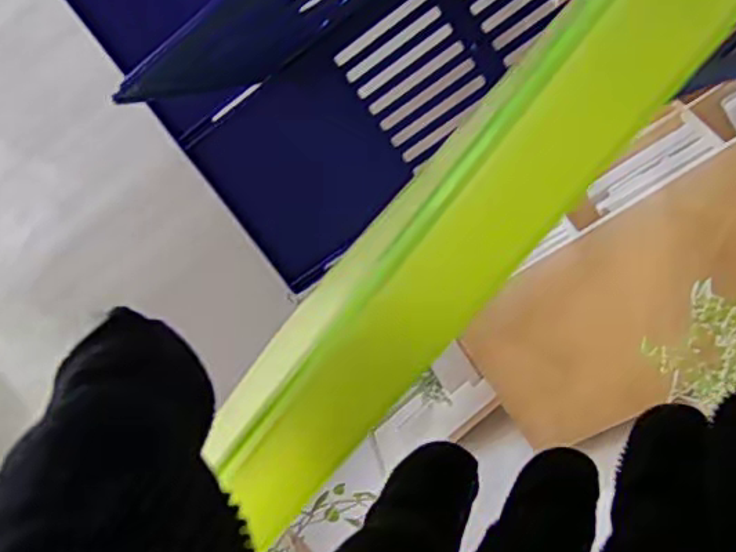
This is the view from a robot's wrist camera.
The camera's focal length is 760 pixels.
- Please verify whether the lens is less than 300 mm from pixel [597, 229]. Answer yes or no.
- no
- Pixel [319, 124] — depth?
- ~321 mm
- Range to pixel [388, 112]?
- ~316 mm
